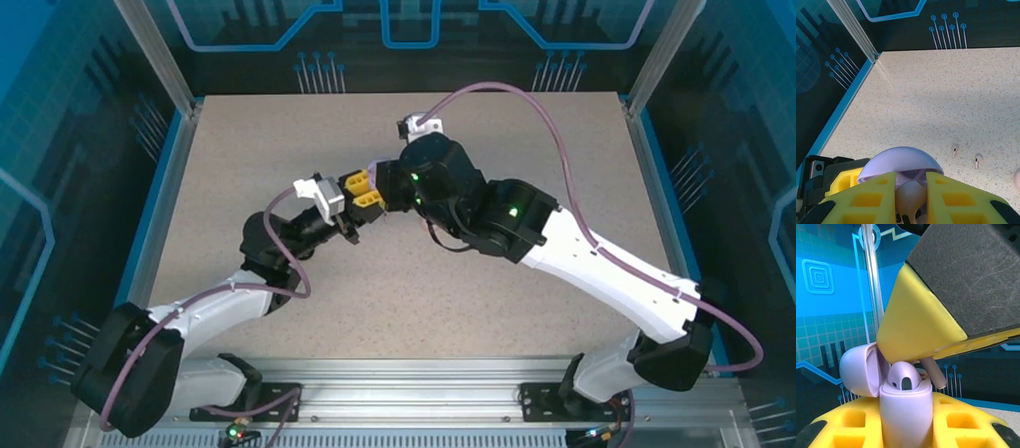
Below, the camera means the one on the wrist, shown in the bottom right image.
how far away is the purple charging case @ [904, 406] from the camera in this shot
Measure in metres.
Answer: 0.061 m
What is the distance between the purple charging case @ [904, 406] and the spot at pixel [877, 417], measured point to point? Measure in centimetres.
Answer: 1.3 cm
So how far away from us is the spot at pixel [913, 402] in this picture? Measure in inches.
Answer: 2.4 in
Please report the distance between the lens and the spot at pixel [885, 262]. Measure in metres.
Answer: 0.827 m
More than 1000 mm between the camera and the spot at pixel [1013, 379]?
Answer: No
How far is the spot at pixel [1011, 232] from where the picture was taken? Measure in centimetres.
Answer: 6.7 cm
